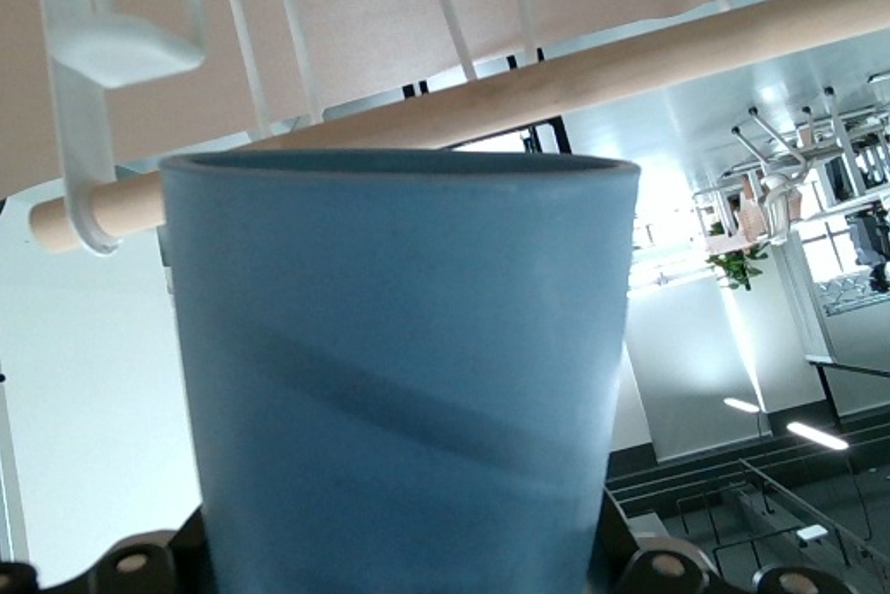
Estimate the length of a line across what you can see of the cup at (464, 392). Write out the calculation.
True size ≈ 6.3 cm
Edge pixels: (186, 392), (615, 392)
Size in the image = 615 − 186 = 429 px
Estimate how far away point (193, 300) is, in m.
0.089
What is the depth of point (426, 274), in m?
0.079
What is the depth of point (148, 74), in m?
0.131
